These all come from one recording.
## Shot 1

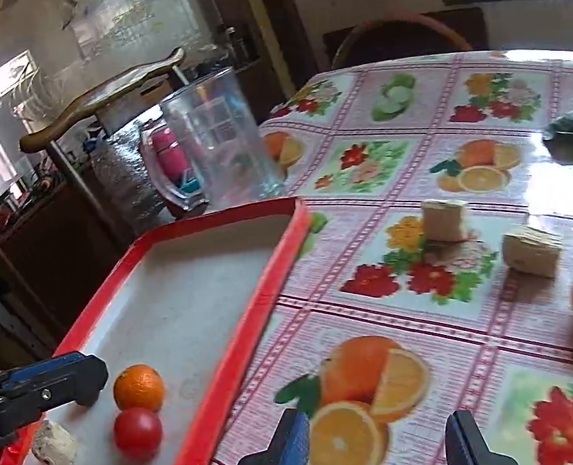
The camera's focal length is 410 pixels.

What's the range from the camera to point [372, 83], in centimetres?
Approx. 49.6 cm.

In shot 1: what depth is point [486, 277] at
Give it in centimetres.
Approx. 22.3 cm.

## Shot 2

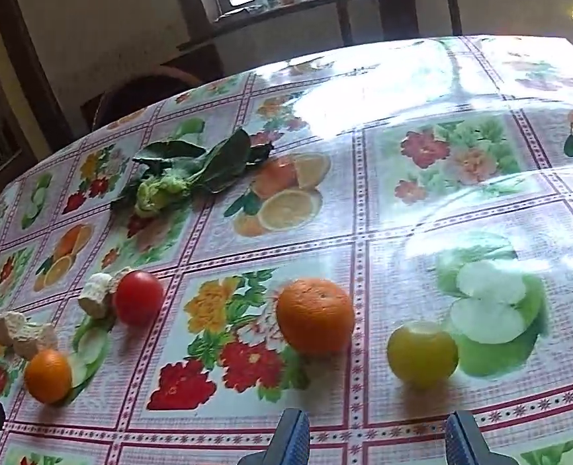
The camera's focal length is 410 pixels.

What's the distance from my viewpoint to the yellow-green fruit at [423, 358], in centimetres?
Approx. 13.4 cm.

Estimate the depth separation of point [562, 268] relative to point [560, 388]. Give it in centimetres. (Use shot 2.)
Approx. 3.8 cm.

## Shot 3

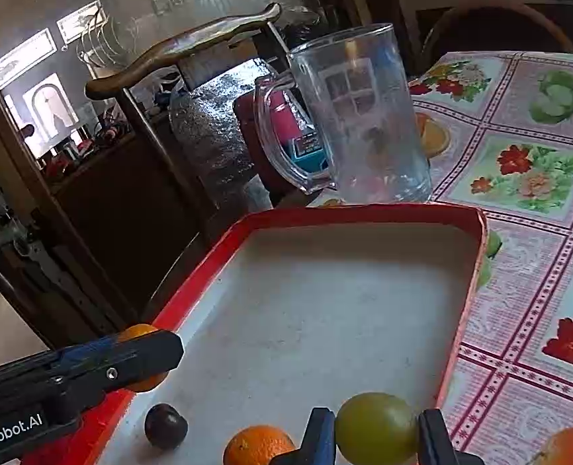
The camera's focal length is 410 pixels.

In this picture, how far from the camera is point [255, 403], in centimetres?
Approx. 21.9 cm.

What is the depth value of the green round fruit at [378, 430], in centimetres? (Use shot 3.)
Approx. 9.8 cm.

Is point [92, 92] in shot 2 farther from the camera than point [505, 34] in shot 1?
Yes.

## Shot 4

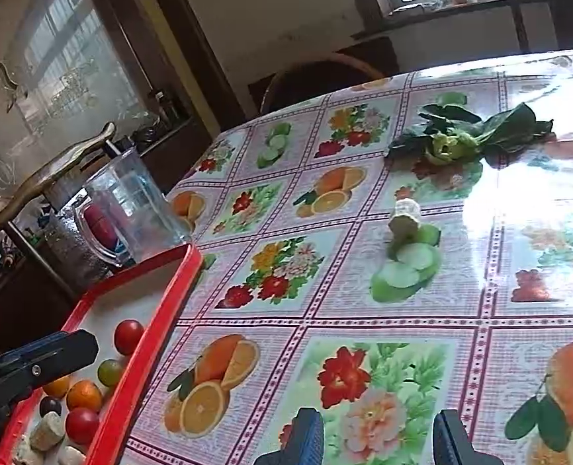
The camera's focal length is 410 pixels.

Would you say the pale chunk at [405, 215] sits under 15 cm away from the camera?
No.

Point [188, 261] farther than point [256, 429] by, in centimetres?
Approx. 18.7 cm.

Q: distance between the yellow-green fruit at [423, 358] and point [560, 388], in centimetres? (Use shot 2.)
Approx. 5.3 cm.

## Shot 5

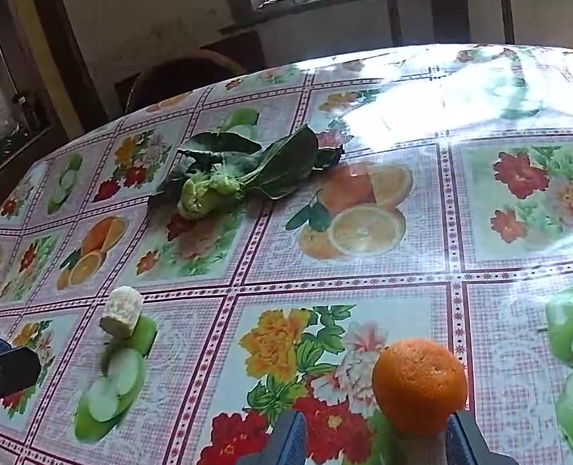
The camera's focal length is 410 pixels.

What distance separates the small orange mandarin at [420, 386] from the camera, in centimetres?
Approx. 12.1 cm.

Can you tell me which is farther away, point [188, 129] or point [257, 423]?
Point [188, 129].

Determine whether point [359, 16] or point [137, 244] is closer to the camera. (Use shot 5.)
Point [137, 244].

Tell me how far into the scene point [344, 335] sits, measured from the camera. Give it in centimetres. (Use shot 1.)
Approx. 23.4 cm.

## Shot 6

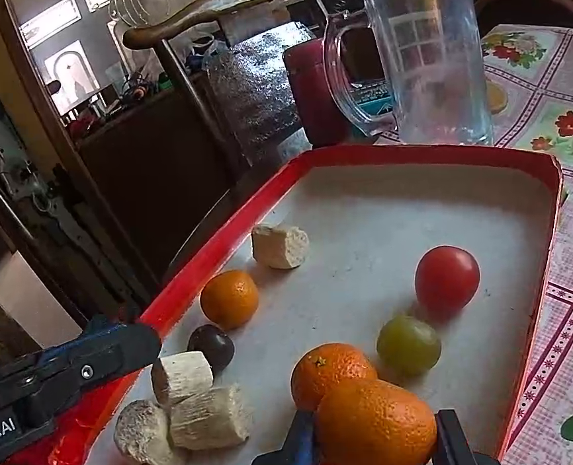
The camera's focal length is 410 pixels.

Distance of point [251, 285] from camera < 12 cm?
No.

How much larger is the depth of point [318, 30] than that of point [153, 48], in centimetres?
Approx. 20.6 cm.

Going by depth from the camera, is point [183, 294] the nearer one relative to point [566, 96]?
Yes.

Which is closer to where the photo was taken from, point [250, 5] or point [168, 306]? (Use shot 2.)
Point [168, 306].

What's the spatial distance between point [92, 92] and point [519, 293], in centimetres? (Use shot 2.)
Approx. 204.8 cm.

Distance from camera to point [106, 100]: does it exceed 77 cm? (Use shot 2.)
Yes.

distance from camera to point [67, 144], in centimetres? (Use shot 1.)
Approx. 129.2 cm.

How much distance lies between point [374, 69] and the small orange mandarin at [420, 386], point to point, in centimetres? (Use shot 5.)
Approx. 34.3 cm.

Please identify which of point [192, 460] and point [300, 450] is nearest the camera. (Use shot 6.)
Point [300, 450].

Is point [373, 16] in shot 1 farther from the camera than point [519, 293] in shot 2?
Yes.

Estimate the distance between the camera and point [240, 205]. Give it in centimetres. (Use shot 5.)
Approx. 30.5 cm.

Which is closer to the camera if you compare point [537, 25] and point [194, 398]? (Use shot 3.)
Point [194, 398].

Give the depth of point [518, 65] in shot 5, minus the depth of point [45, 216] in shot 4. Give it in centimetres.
-99.0 cm.

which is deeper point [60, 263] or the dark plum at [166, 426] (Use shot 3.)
Point [60, 263].

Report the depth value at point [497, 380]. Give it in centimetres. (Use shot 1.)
Approx. 16.5 cm.

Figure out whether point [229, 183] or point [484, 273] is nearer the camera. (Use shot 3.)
Point [484, 273].

